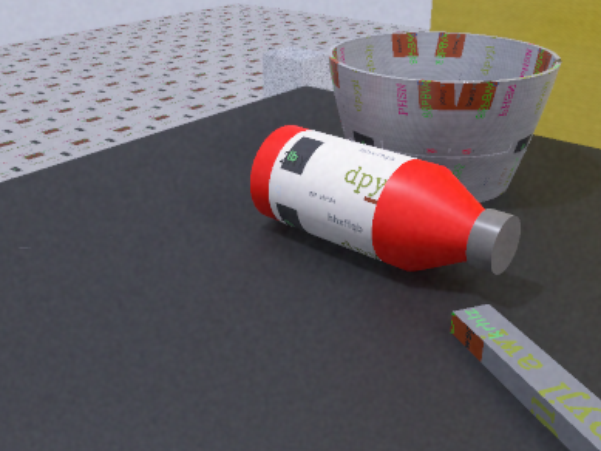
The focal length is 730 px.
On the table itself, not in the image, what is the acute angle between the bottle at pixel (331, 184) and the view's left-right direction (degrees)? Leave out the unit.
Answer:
41
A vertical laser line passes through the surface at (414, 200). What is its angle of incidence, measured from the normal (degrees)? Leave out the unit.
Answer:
52
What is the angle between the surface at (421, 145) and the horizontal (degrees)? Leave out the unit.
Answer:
75
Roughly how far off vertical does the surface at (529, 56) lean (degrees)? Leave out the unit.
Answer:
10
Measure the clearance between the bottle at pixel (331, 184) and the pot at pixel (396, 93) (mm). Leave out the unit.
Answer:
26
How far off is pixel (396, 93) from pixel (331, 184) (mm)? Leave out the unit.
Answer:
80
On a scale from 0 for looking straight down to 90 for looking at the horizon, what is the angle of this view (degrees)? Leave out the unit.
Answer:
64
